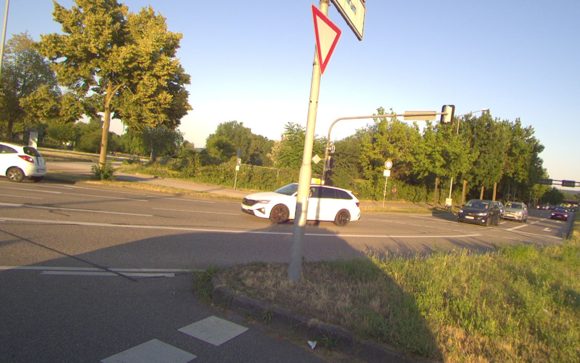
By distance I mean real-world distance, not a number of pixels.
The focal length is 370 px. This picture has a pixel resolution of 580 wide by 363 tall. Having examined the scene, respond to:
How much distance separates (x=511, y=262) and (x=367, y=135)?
26941mm

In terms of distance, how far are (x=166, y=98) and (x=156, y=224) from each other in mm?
11890

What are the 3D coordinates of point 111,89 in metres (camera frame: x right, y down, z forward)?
(-9.83, -4.92, 21.25)

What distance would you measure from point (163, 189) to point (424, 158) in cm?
2455

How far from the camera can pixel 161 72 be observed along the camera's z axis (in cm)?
1919

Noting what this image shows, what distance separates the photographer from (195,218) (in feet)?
37.7

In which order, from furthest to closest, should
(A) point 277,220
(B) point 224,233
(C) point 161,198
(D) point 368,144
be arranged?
(D) point 368,144, (C) point 161,198, (A) point 277,220, (B) point 224,233

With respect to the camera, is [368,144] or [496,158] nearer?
[368,144]

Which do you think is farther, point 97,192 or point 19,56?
point 19,56

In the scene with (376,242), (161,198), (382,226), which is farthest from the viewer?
(161,198)

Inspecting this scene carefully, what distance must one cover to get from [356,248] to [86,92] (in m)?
19.8

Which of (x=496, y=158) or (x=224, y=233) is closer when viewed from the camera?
(x=224, y=233)

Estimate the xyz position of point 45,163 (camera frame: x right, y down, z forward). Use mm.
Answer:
(-10125, -731, 16213)

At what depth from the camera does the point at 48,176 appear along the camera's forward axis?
16309 mm

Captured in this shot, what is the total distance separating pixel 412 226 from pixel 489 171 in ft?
117

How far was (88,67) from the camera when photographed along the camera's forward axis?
19.6 m

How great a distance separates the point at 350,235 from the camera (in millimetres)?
11528

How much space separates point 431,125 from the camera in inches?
1293

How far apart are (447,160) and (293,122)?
14.4 meters

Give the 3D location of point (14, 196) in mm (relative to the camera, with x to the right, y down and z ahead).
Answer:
(-8147, 419, 11604)

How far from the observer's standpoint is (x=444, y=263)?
6.70m

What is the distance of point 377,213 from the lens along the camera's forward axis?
23628mm

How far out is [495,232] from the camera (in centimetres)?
1886
